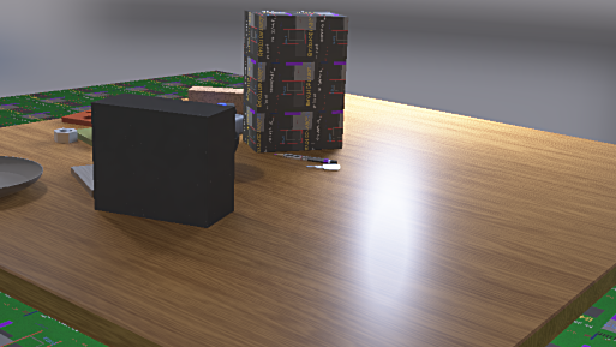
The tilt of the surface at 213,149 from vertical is 0 deg.
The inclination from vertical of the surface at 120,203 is 0 deg.
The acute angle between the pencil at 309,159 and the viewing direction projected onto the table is 68 deg.
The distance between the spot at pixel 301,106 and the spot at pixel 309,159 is 9.7 centimeters.
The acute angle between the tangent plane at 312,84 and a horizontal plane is 90 deg.
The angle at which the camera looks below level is 16 deg.
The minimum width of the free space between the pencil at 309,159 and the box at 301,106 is 2.4 centimeters.
